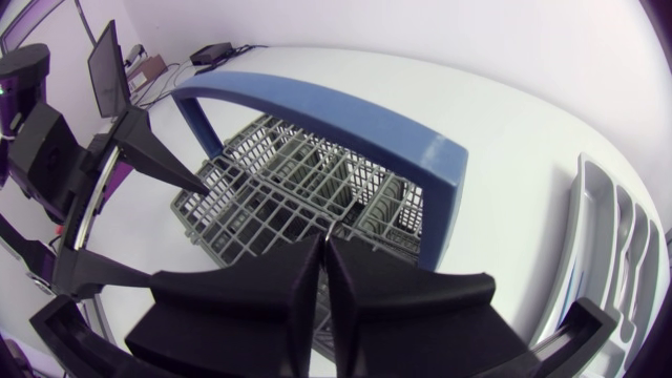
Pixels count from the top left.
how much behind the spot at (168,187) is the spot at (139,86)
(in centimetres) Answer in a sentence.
Subtracting the depth of the spot at (168,187) from that of the spot at (139,86) gives 109.9 cm.
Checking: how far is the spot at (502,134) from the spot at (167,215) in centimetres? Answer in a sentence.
The distance from the spot at (502,134) to the spot at (167,215) is 60.2 cm.
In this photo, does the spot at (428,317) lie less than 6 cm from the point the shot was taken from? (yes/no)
Yes.
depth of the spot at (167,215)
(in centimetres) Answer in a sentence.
From the lens, the spot at (167,215) is about 35.5 cm away.
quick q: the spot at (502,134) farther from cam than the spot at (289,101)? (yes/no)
Yes.
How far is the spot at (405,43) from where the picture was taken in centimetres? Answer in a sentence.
The distance from the camera to the spot at (405,43) is 52.4 cm.
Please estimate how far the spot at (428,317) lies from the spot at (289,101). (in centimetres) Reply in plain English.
Straight-line distance, the spot at (428,317) to the spot at (289,101): 7.7 cm.
